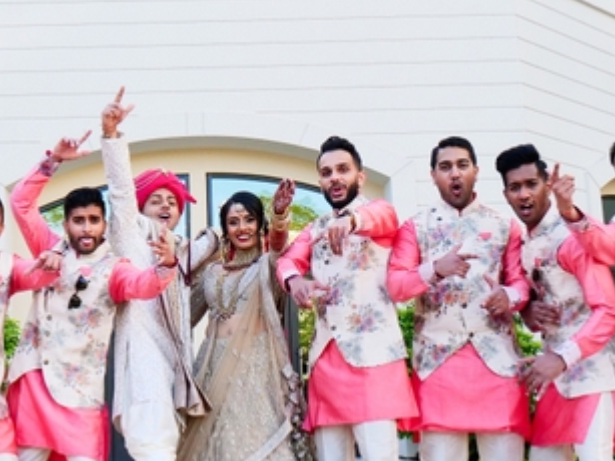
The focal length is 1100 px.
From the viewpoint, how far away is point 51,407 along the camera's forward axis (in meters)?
4.63

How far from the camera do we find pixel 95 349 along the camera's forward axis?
473 centimetres

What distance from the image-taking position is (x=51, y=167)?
187 inches

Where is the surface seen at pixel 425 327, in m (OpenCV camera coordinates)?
(0.50, 0.42, 4.83)

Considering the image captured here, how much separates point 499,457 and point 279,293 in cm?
116

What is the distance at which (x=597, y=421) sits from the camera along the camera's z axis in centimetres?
443

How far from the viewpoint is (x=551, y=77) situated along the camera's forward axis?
1104 cm

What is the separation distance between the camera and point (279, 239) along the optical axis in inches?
193

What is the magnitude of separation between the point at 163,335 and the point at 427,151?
20.0 ft

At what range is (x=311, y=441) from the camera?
487 cm

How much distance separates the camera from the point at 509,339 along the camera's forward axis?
15.6 ft

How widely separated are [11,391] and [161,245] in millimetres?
939

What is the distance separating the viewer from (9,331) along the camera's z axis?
30.6 ft

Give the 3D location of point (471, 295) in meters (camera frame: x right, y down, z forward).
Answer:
(0.68, 0.27, 4.72)

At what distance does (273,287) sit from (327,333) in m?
0.33

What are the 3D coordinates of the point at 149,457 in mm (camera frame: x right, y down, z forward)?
(-648, 922, 4492)

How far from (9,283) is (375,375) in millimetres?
1620
